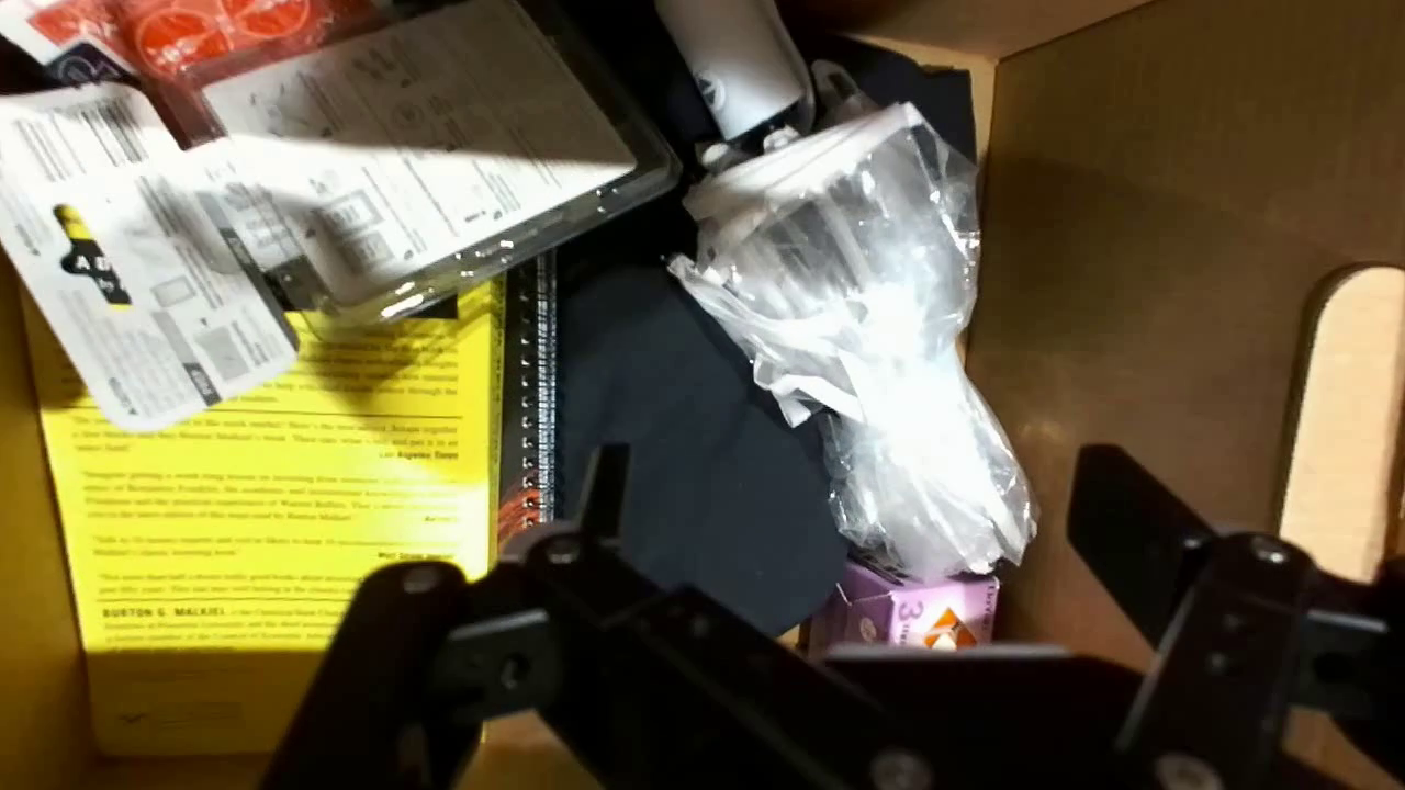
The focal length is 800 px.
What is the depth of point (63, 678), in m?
0.277
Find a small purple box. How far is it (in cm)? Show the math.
Position in the image: (885, 610)
Opposite edges: (822, 607), (996, 599)
Size in pixels = √((996 − 822)² + (607 − 599)²) = 174 px
Physical size ≈ 7.8 cm
Distance from the camera = focal length × physical size ÷ size in pixels = 800 × 7.8 ÷ 174 = 35.9 cm
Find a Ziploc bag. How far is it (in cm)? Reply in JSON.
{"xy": [831, 275], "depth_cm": 30.8}
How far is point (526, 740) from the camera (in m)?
0.320
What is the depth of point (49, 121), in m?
0.229
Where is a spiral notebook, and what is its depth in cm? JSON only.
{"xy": [529, 316], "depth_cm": 31.0}
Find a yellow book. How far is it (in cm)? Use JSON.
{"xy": [236, 511], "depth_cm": 27.9}
